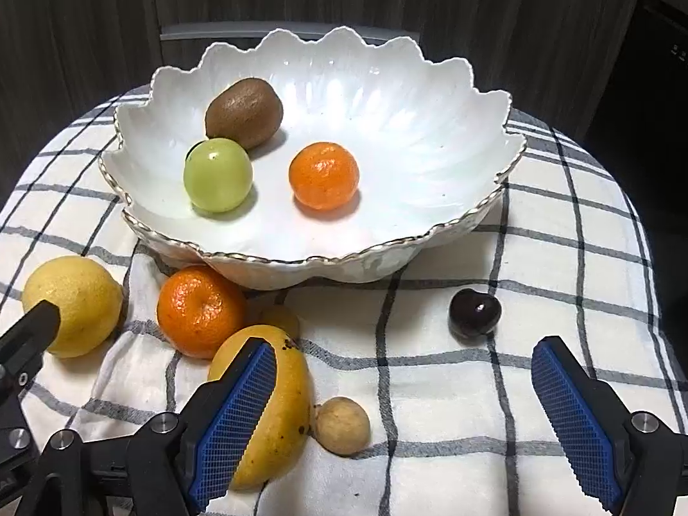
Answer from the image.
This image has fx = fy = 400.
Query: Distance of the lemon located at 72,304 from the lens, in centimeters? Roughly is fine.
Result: Approx. 14 cm
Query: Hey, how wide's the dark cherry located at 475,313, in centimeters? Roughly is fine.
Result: Approx. 3 cm
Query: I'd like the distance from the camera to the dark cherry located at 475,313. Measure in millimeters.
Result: Approx. 205 mm
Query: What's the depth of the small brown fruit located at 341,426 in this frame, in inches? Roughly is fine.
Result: Approx. 6 in
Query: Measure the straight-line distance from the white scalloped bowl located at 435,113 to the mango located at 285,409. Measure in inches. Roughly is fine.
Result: Approx. 10 in
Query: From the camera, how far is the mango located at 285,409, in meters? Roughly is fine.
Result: Approx. 0.15 m
